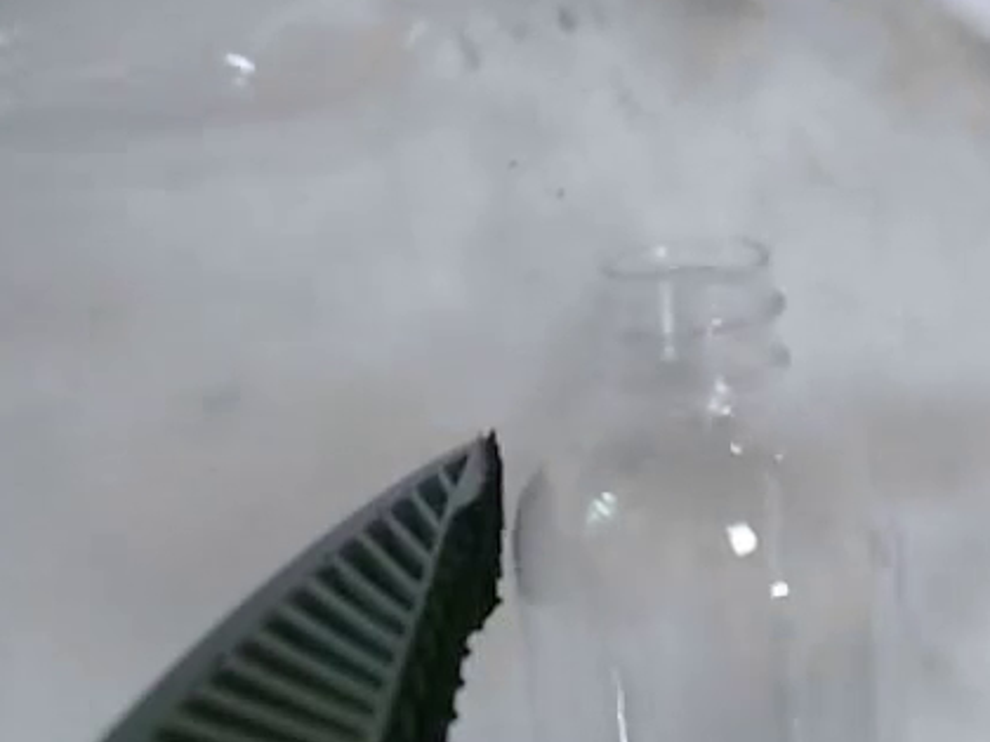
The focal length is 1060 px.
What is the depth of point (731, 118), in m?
0.130
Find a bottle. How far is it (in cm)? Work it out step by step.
Position in the image: (698, 580)
Opposite edges: (519, 580), (876, 545)
Size in the image = sqrt((876 - 519)^2 + (580 - 545)^2) = 359 px
True size: about 4.6 cm
Distance from the camera = focal length * true size / size in the image = 1060 * 4.6 / 359 = 13.6 cm
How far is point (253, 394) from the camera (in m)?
0.143
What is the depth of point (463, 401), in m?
0.141
